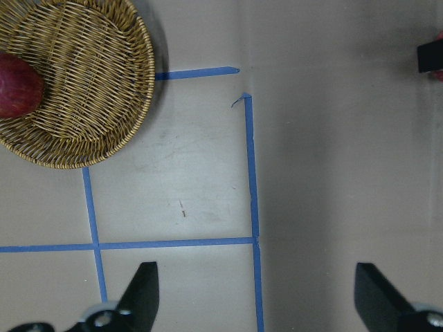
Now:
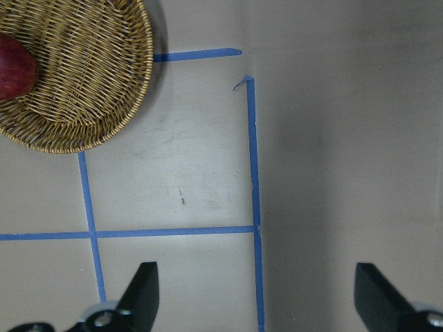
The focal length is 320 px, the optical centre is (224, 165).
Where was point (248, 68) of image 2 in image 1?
[246, 86]
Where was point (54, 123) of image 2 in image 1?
[59, 139]
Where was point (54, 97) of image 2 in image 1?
[59, 114]
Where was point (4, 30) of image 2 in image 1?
[12, 51]
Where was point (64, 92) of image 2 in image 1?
[69, 109]
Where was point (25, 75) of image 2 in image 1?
[32, 94]
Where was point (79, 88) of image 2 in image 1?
[84, 105]
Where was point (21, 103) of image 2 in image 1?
[27, 120]
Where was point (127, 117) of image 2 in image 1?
[129, 134]
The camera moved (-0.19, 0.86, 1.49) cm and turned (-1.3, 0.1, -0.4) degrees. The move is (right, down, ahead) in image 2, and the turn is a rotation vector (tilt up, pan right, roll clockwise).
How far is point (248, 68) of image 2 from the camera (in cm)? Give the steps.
Match in image 1: (246, 86)
Lens distortion: small
Corrected for the turn = (246, 86) rotated by (1.3, -0.1, 0.4) degrees = (246, 78)
Disparity in y = 78 − 68 = 10 px
Pixels from centre = 78 − 165 = -87 px
Depth = (focal length × move down − pixels from centre × move ahead) ÷ disparity = (320 × 0.86 − (-87) × 1.49) ÷ 10 = (275.2 − (-129.63)) ÷ 10 = 404.83 ÷ 10 = 40.5 cm
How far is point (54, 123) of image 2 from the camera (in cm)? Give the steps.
Match in image 1: (59, 139)
Lens distortion: small
Corrected for the turn = (59, 139) rotated by (1.3, -0.1, 0.4) degrees = (58, 130)
Disparity in y = 130 − 123 = 7 px, too small to triangulate
Depth by eye ≈ 42.4 cm
